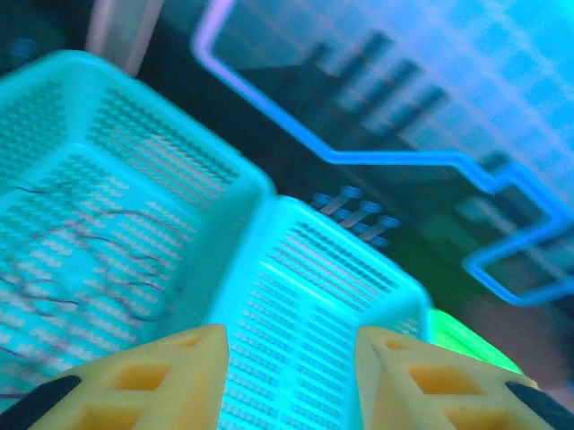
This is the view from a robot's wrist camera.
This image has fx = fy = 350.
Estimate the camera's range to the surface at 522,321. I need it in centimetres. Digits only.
56.7
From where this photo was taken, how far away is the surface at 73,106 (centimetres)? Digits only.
37.8
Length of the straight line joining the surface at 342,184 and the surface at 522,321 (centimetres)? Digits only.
38.9
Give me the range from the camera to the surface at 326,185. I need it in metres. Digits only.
0.487
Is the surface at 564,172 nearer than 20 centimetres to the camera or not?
No.
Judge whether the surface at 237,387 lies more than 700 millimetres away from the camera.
No.
